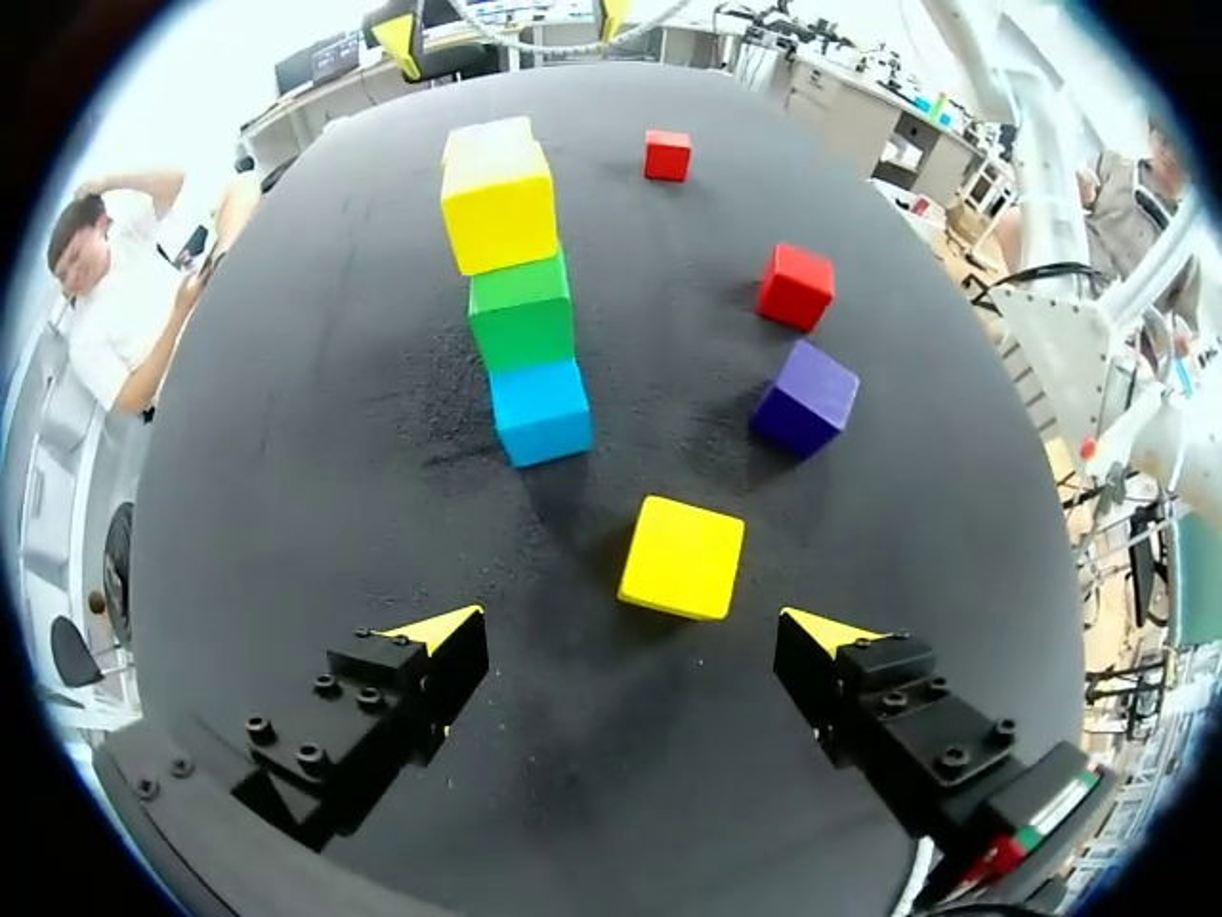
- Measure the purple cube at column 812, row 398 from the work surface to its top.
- 1.2 in
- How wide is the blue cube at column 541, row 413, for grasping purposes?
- 1.2 in
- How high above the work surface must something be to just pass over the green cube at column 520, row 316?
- 2.4 in
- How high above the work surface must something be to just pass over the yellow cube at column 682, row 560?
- 1.2 in
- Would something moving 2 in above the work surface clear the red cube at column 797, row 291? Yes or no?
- Yes
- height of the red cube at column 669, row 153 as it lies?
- 1.2 in
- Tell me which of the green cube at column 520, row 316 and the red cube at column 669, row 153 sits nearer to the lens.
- The green cube
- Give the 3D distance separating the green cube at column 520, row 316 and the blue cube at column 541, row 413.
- 1.3 in
